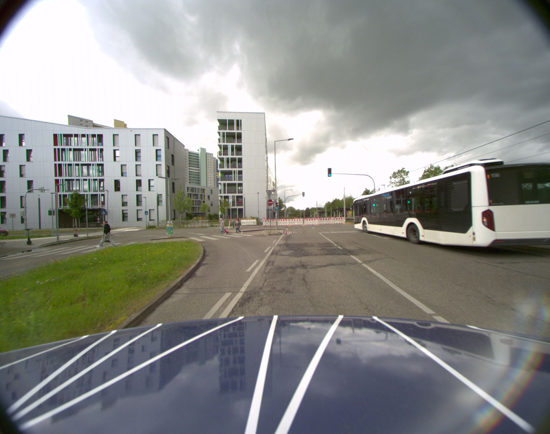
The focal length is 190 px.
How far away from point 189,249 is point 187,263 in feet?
9.99

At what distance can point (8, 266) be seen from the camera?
8289 millimetres

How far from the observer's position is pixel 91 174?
3541 cm

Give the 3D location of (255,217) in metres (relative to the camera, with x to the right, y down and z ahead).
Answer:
(-4.38, -0.30, 41.33)

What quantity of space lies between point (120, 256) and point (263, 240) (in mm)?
8068

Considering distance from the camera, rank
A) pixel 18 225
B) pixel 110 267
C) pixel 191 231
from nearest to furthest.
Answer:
1. pixel 110 267
2. pixel 191 231
3. pixel 18 225

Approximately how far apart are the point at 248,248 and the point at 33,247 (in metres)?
17.1

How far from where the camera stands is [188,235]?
19.9 metres

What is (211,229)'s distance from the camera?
2776 cm

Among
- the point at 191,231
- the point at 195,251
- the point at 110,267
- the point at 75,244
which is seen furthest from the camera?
the point at 191,231

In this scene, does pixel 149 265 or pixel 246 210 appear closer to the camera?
pixel 149 265

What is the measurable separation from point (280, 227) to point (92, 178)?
3632 centimetres

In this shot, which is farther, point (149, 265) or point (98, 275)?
point (149, 265)

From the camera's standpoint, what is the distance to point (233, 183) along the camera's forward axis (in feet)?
143

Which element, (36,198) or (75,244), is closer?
(75,244)

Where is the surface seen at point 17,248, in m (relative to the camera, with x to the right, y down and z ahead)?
(-18.73, 2.15, 14.00)

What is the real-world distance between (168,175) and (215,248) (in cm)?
3340

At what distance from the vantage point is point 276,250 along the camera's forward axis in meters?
9.41

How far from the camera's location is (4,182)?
3533 cm

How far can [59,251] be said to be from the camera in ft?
42.6

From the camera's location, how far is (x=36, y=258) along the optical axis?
34.2 feet

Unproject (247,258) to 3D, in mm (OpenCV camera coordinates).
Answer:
(-1180, 1614, 7961)

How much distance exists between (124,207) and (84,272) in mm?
38080
